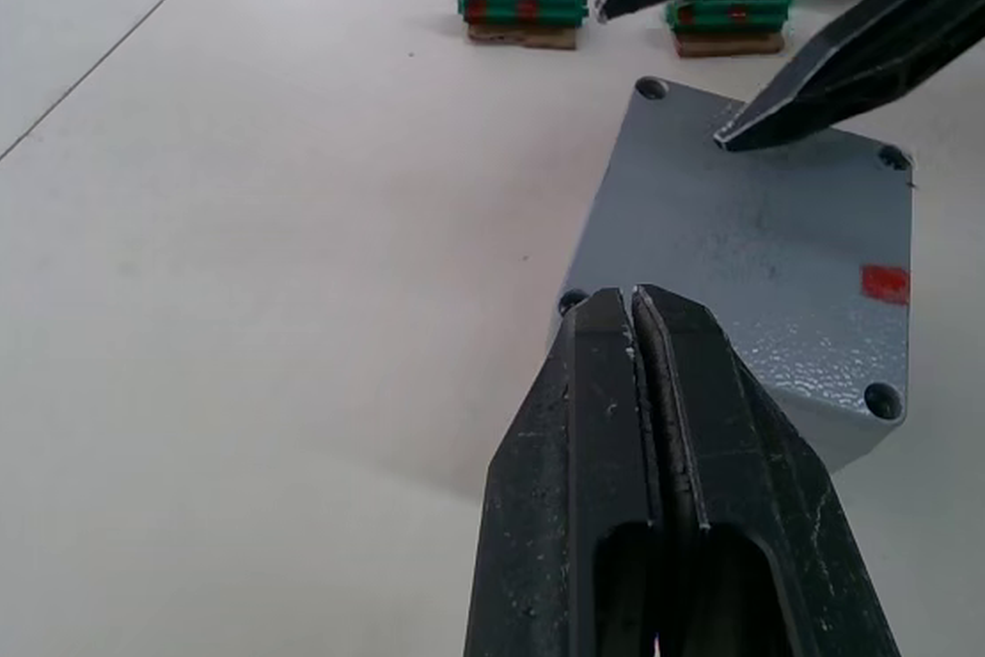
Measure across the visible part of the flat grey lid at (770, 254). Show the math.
Physical size ≈ 6.8 cm
Edges: (594, 203), (908, 294)
Size in the image = √((908 − 594)² + (294 − 203)²) = 327 px
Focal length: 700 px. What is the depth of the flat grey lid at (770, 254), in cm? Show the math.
Distance = focal length × physical size ÷ size in the image = 700 × 6.8 ÷ 327 = 14.6 cm
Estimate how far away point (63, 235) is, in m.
0.20
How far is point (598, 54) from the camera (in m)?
0.26
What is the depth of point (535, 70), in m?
0.26
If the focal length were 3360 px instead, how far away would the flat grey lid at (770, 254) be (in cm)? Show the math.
Distance = focal length × physical size ÷ size in the image = 3360 × 6.8 ÷ 327 = 69.9 cm
